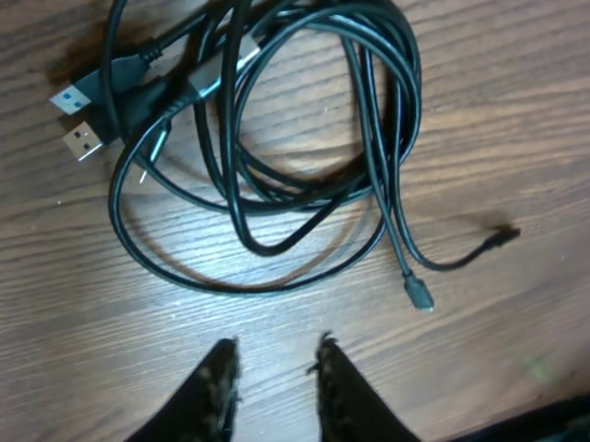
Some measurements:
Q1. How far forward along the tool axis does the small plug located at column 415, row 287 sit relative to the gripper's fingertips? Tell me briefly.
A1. 6.0 inches.

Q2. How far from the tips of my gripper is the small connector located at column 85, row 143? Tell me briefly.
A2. I'd put it at 5.1 inches.

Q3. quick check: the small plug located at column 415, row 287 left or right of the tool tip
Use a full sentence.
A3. It's right for the small plug located at column 415, row 287.

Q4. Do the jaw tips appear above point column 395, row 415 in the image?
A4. Yes.

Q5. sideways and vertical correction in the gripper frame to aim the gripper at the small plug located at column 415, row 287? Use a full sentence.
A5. It's 3.5 inches to the right and 3.4 inches down in the gripper's frame.

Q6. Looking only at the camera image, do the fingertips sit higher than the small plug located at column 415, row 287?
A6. No.

